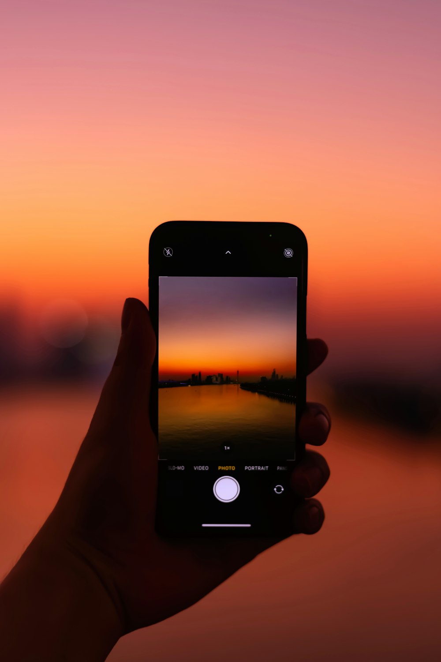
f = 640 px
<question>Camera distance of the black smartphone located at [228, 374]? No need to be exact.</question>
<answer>303 millimeters.</answer>
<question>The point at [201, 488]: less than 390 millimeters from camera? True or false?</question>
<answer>True.</answer>
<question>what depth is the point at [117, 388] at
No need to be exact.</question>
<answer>292 millimeters.</answer>
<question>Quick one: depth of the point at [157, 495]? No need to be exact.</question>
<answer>288 millimeters.</answer>
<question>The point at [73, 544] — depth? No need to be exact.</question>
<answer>272 millimeters.</answer>
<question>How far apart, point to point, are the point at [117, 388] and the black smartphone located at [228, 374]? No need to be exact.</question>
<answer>53 millimeters.</answer>
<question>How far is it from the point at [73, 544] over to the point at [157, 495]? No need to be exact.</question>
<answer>41 millimeters.</answer>
